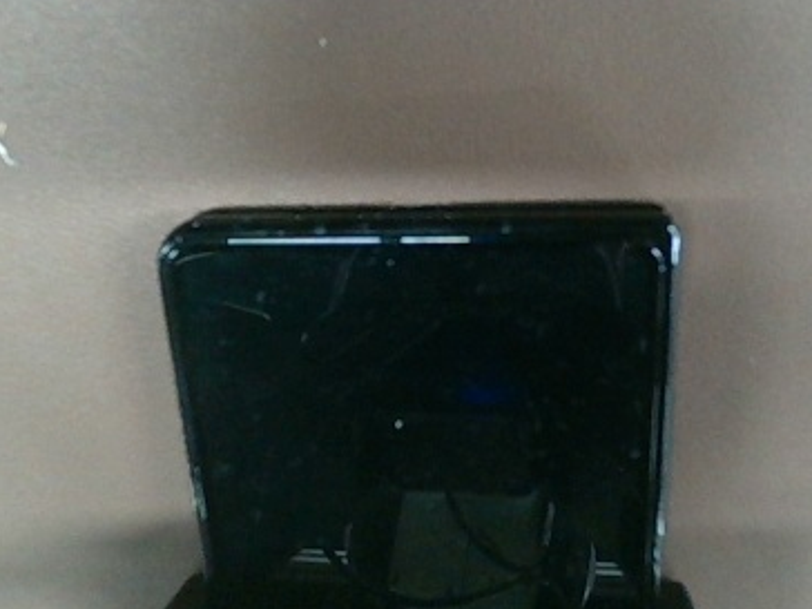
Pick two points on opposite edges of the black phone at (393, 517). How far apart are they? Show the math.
Physical size ≈ 7.0 cm
Edge pixels: (199, 517), (661, 517)
Size in the image = 661 - 199 = 462 px
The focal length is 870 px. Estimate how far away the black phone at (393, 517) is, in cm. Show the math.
Depth = focal length · physical size / size in the image = 870 · 7.0 / 462 = 13.2 cm
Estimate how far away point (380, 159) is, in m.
0.122
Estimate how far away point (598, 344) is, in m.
0.121
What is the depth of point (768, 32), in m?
0.116
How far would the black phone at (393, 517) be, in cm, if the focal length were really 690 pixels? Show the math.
Depth = focal length · physical size / size in the image = 690 · 7.0 / 462 = 10.5 cm
